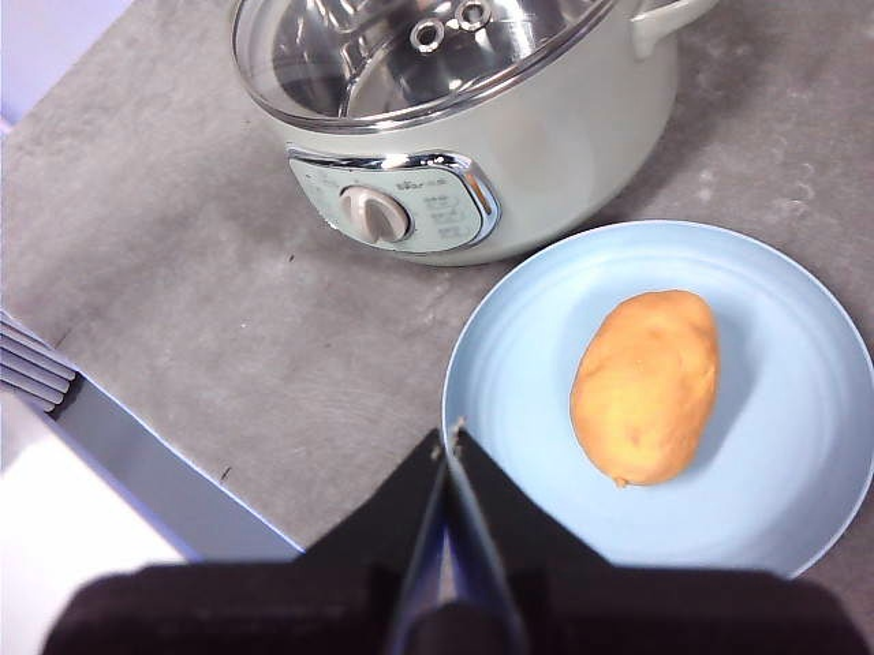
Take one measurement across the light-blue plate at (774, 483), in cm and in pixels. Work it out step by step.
True span ≈ 19.7 cm
Edges: (518, 267), (846, 525)
Apparent span = sqrt((846 - 518)^2 + (525 - 267)^2) = 417 px
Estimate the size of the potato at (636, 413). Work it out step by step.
True span ≈ 9.2 cm
Edges: (614, 480), (677, 291)
Apparent span = sqrt((677 - 614)^2 + (480 - 291)^2) = 199 px
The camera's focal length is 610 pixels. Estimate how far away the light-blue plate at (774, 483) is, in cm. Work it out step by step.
Depth = focal length * true span / apparent span = 610 * 19.7 / 417 = 28.8 cm
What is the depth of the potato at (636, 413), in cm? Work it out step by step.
Depth = focal length * true span / apparent span = 610 * 9.2 / 199 = 28.2 cm
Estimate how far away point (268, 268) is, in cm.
46.0
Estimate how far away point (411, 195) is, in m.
0.312
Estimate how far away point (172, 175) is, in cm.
55.3
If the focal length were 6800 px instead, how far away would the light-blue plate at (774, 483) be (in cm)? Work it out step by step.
Depth = focal length * true span / apparent span = 6800 * 19.7 / 417 = 321.2 cm
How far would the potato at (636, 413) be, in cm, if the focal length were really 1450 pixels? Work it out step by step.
Depth = focal length * true span / apparent span = 1450 * 9.2 / 199 = 67.0 cm
